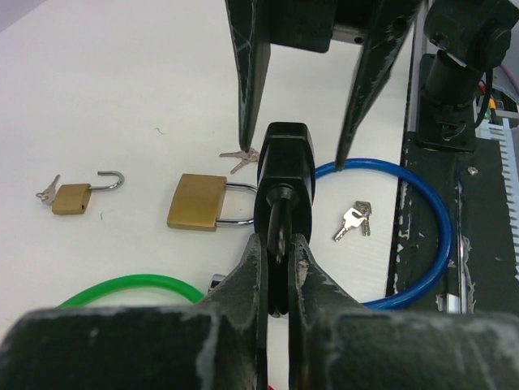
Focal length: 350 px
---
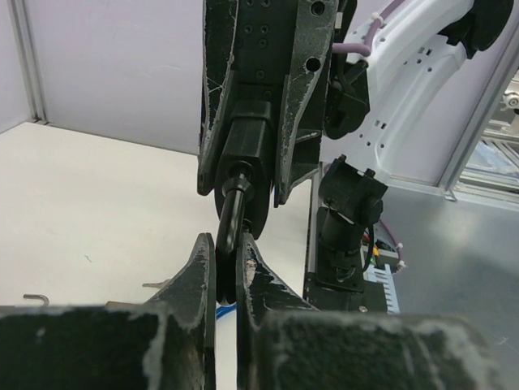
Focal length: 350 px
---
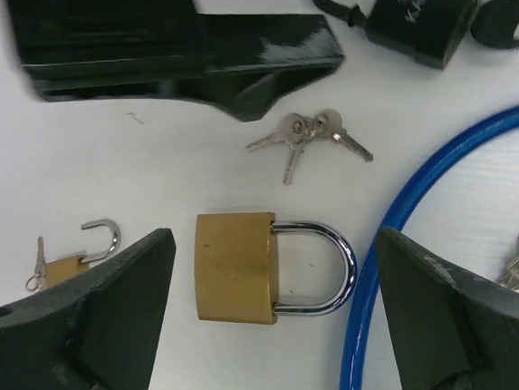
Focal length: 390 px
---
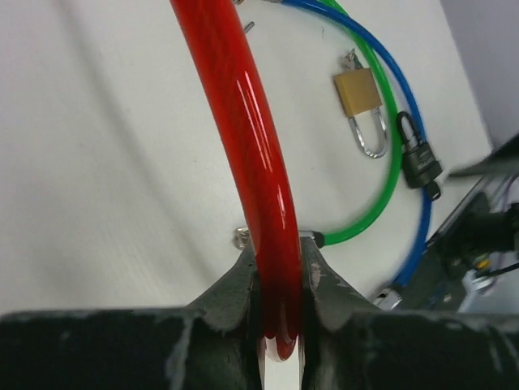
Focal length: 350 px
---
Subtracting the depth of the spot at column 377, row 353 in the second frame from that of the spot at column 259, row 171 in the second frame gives 12.0 centimeters.
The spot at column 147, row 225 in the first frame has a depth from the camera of 38.1 centimeters.
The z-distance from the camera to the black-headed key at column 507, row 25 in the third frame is 18.4 centimeters.
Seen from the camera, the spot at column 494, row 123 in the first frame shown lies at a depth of 43.4 centimeters.
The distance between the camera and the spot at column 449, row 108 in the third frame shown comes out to 21.1 centimeters.
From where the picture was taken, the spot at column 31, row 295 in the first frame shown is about 34.4 centimeters away.
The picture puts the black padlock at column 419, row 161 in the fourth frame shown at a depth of 44.8 centimeters.
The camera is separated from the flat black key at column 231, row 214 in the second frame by 13.3 centimeters.
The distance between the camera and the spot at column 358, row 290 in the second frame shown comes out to 50.7 centimeters.
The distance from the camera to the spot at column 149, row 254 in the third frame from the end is 50.8 centimeters.
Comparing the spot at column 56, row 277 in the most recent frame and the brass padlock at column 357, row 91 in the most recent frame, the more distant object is the brass padlock at column 357, row 91 in the most recent frame.
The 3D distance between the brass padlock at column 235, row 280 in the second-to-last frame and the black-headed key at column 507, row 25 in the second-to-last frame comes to 20.0 centimeters.
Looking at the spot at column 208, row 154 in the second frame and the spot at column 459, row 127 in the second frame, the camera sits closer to the spot at column 208, row 154 in the second frame.
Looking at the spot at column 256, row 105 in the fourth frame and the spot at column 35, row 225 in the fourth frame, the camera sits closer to the spot at column 256, row 105 in the fourth frame.
